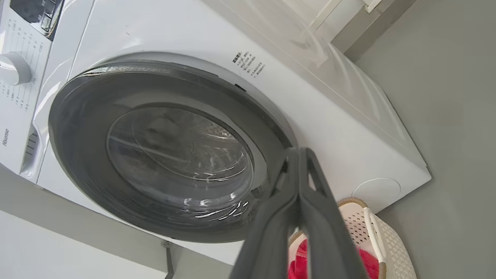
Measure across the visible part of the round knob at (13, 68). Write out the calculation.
Real span ≈ 5.1 cm
Edges: (9, 52), (18, 85)
Apparent span = √((18 - 9)² + (85 - 52)²) = 34 px
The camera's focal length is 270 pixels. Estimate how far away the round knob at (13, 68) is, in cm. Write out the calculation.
Depth = focal length × real span / apparent span = 270 × 5.1 / 34 = 40.5 cm
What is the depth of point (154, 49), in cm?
40.7
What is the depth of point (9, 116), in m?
0.459
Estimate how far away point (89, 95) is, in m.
0.407
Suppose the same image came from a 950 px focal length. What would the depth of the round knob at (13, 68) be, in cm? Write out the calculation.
Depth = focal length × real span / apparent span = 950 × 5.1 / 34 = 142.5 cm
